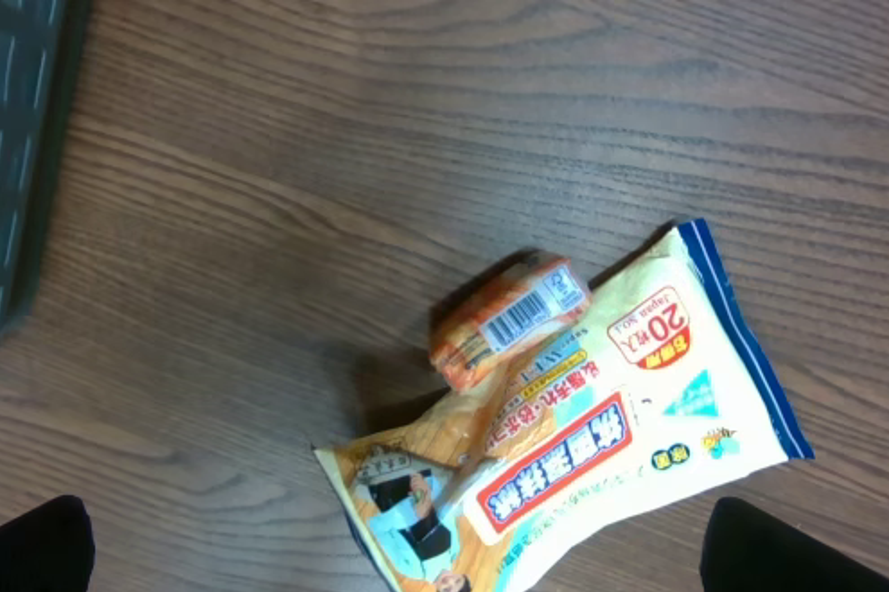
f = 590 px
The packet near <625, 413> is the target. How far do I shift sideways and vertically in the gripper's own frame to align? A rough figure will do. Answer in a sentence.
Go 5 in right and 4 in down.

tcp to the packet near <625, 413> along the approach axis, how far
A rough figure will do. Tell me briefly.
About 6 in.

